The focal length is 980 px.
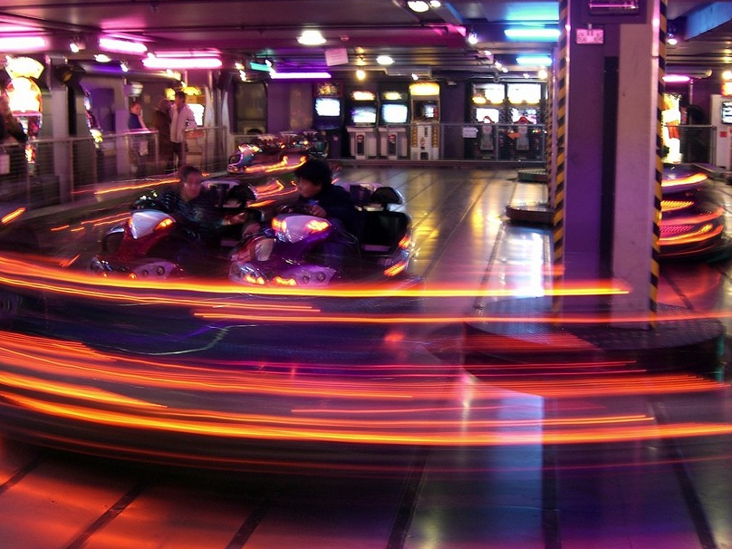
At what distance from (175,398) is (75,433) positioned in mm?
493

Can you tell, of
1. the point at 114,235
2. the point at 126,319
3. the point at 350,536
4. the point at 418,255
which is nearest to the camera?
the point at 350,536

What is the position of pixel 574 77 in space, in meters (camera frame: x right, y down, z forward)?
(1.46, -1.38, 6.86)

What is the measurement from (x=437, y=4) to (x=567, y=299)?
5.35m

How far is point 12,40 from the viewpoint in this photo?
15848 millimetres

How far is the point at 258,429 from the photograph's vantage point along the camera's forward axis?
4.61m

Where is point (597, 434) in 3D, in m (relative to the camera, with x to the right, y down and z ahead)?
(1.18, 0.81, 5.04)

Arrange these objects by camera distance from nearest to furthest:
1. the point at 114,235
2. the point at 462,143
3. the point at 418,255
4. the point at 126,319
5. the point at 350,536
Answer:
the point at 350,536
the point at 126,319
the point at 114,235
the point at 418,255
the point at 462,143

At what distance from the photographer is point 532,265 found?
1044 cm

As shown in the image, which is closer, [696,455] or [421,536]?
[421,536]

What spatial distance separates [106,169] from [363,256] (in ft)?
34.6

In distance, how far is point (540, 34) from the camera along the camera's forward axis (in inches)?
576

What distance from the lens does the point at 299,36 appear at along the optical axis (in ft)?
56.7

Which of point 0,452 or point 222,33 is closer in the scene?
point 0,452

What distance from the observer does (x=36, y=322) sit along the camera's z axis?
6.42 meters

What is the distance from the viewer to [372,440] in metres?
4.75

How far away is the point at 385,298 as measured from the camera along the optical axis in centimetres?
697

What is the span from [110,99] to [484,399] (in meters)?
18.8

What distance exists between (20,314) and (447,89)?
2464 centimetres

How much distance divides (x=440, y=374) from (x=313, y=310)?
940mm

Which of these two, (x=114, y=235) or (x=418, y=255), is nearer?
(x=114, y=235)

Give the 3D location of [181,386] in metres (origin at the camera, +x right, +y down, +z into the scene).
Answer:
(-0.92, 0.56, 4.93)

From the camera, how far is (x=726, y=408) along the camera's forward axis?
5396mm
